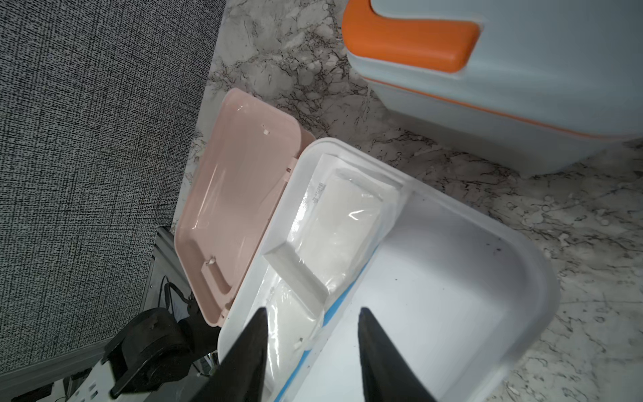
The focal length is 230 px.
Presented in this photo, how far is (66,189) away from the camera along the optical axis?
1.434ft

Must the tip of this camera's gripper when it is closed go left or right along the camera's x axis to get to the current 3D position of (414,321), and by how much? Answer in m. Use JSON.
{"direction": "right", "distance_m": 0.065}

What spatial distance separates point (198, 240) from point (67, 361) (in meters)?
0.521

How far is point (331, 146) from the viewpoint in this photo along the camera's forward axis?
164 mm

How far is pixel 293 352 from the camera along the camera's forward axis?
18.6 cm

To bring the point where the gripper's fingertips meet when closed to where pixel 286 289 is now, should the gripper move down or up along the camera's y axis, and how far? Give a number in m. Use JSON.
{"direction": "down", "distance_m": 0.026}

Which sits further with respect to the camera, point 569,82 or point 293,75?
point 293,75

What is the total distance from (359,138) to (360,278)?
0.184 meters

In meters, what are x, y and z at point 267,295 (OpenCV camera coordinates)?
(-0.042, 0.086, 0.208)

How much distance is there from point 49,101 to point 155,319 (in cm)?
39.8

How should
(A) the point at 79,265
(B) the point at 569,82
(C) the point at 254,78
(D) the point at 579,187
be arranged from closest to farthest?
(B) the point at 569,82 < (D) the point at 579,187 < (C) the point at 254,78 < (A) the point at 79,265

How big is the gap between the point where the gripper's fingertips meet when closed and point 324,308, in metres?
0.071

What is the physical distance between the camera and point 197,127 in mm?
518

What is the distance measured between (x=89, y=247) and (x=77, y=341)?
22.5 centimetres

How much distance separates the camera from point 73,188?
443mm

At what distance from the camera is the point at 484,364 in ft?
0.389

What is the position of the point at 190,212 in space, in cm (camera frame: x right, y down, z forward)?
(-17.5, 2.3, 32.1)

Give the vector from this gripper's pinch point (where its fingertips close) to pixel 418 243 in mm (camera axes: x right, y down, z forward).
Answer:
(68, -22, 50)

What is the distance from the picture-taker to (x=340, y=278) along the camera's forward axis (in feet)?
0.580

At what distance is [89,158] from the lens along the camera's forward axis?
0.449 metres

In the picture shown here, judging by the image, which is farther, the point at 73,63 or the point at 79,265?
the point at 79,265

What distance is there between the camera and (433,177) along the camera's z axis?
9.57 inches

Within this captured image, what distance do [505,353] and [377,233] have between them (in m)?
0.081

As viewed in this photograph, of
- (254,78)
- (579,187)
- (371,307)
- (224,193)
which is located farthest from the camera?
(254,78)

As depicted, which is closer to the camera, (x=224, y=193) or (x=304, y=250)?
(x=304, y=250)

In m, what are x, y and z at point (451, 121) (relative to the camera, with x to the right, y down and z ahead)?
(0.097, -0.048, 0.157)

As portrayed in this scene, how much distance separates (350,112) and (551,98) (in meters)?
0.236
